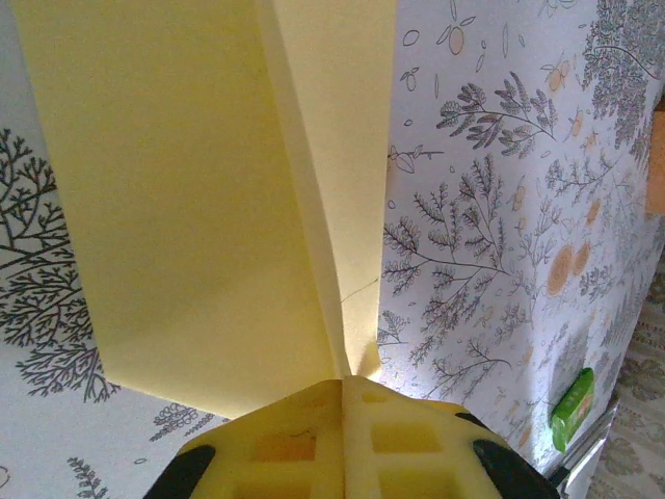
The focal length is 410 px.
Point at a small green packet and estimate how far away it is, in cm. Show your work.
Location: (574, 408)
Edge pixels: (553, 439), (593, 376)
Size in pixels = √((593 - 553)² + (439 - 376)²) = 75 px
Physical size ≈ 7.7 cm
Distance = focal length · physical size / size in pixels = 410 · 7.7 / 75 = 42.1 cm
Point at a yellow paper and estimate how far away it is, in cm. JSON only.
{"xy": [220, 317], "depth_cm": 11.1}
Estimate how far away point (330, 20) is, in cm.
10.9
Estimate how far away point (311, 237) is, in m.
0.125
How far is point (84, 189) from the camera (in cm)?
8.4
